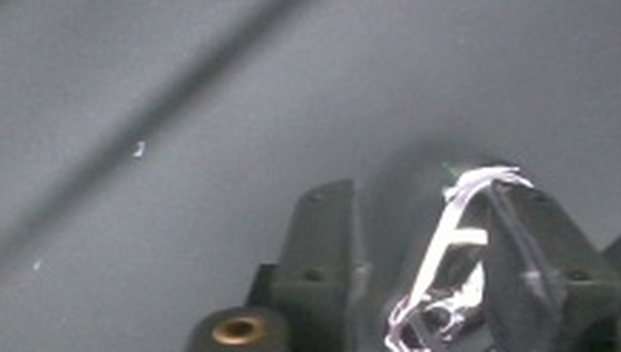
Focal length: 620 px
From the camera, how far is the clip near (452, 279)?
(A) 12 cm
(B) 7 cm
Answer: A
From the camera, how far is pixel (401, 78)?
(A) 6 cm
(B) 14 cm
Answer: B
From the camera, how far is pixel (92, 174)?
(A) 7 cm
(B) 14 cm
Answer: B
